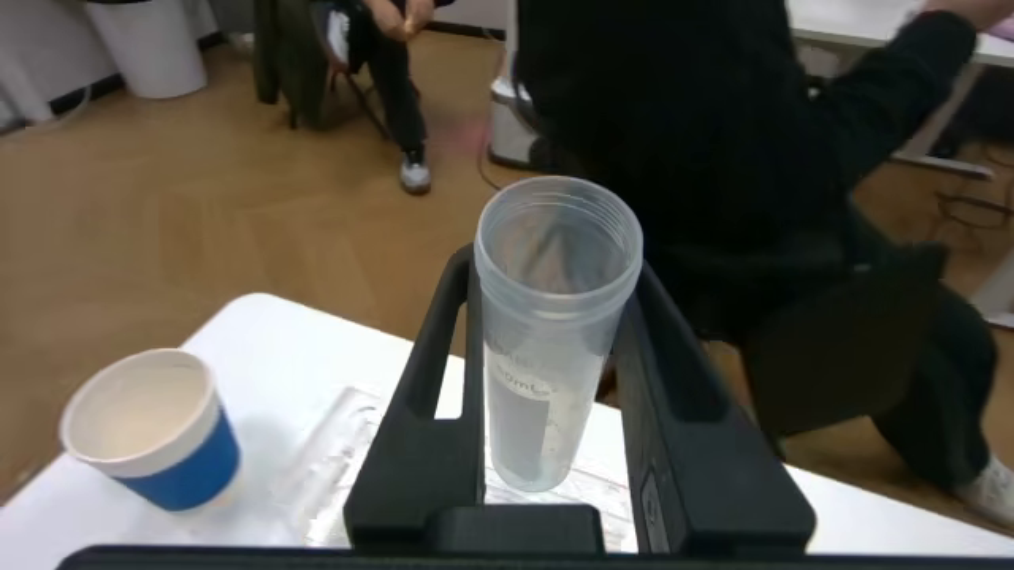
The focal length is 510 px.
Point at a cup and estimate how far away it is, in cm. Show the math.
Location: (146, 428)
Opposite edges: (88, 380), (236, 466)
Span in pixels = sqrt((236 - 88)^2 + (466 - 380)^2) = 171 px
True span: about 10.3 cm
Distance from the camera = focal length * true span / span in pixels = 510 * 10.3 / 171 = 30.7 cm
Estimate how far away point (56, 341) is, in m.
1.347
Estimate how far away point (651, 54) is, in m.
0.532
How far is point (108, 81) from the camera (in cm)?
241.5
